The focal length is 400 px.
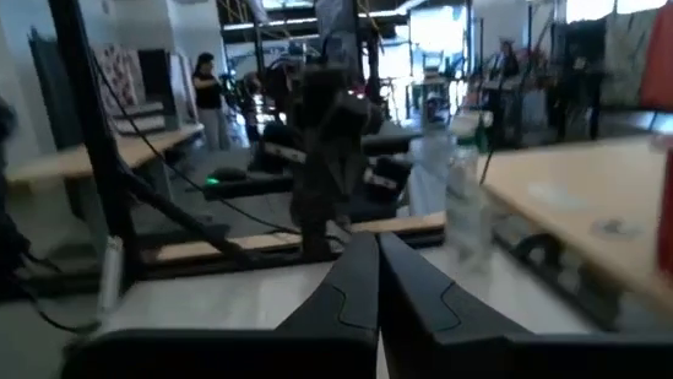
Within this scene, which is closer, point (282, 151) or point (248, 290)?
point (282, 151)

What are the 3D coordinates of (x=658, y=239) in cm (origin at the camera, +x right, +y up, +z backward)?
(49.8, -7.8, -61.2)

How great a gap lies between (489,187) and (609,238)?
0.383 metres

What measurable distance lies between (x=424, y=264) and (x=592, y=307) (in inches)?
24.84

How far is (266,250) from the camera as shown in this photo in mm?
838

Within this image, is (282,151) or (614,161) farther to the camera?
(614,161)

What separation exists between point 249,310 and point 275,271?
0.130m

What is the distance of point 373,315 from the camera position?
6.3cm

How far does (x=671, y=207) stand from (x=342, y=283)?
0.690 m

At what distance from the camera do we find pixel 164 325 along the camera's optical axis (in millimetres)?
647

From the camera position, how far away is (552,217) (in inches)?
33.15

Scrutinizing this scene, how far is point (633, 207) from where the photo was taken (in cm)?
84.5

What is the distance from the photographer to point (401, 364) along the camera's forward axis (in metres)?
0.078

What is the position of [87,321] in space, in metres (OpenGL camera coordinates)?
(-0.431, -0.229, -0.682)

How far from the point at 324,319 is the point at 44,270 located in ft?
3.130

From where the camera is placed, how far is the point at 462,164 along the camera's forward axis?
2.291 ft

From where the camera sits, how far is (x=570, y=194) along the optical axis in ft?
3.168

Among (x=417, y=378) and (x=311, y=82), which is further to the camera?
(x=311, y=82)

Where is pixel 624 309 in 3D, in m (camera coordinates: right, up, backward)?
(0.415, -0.173, -0.573)

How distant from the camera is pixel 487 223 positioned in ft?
2.342

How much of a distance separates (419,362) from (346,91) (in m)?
0.444

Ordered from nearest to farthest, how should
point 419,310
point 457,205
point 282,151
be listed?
point 419,310, point 282,151, point 457,205

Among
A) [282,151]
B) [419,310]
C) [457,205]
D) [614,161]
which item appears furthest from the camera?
[614,161]
